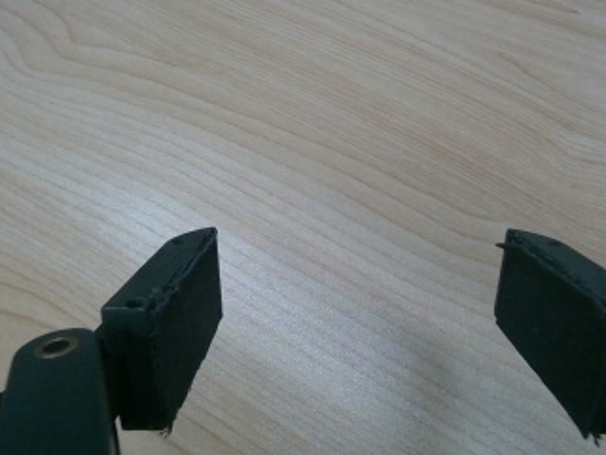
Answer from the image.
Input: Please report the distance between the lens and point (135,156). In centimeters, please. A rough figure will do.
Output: About 18cm.
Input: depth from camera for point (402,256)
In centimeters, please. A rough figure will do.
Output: About 15cm.
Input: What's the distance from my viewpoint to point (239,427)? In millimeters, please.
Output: About 122mm.
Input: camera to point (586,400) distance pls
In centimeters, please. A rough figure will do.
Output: About 7cm.
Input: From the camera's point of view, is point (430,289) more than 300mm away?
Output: No.
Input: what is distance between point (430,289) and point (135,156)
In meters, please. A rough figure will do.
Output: About 0.13m.
